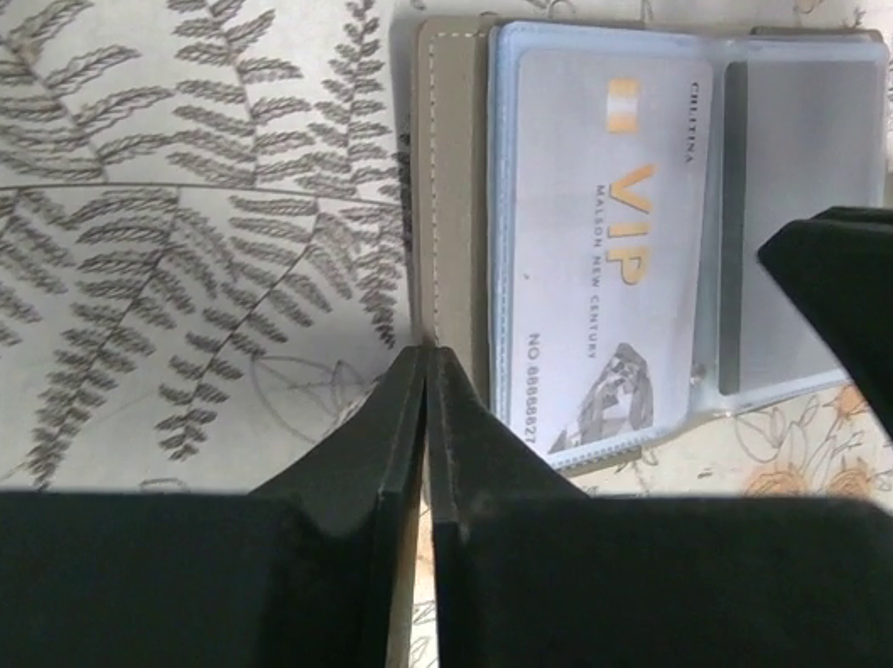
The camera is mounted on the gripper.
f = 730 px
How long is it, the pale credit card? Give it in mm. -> 93 millimetres
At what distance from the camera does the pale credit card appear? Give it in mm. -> 161 millimetres
